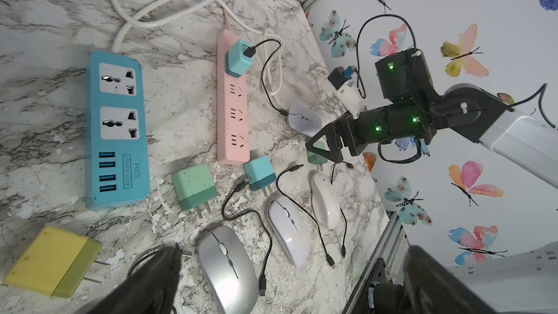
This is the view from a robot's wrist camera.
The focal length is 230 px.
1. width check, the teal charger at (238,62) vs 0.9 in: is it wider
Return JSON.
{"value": true}
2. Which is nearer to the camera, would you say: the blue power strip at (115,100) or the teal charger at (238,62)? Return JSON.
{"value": "blue power strip"}
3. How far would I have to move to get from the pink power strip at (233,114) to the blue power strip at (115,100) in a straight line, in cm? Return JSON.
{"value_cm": 15.4}
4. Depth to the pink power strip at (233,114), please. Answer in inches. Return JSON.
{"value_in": 14.4}
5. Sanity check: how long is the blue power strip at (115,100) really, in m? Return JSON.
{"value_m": 0.159}
